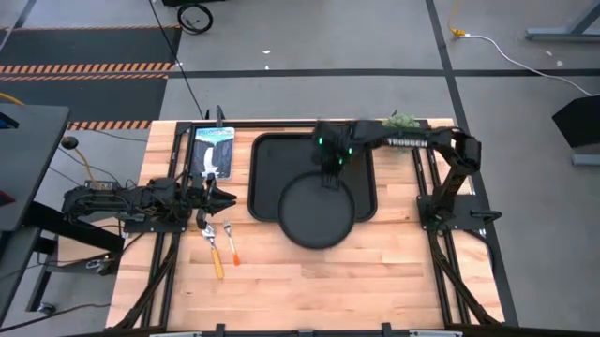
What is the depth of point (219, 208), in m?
0.879
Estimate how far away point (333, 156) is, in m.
0.846
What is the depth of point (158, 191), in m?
0.785
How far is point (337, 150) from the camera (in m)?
0.834
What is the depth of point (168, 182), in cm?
79.8
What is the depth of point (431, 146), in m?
0.691
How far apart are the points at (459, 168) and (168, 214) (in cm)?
82.7
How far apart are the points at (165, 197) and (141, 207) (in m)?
0.123
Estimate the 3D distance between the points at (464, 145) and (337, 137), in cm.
30.1
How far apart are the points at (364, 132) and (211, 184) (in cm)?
49.4
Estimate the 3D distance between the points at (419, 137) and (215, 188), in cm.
58.0
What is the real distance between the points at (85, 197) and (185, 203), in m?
0.281
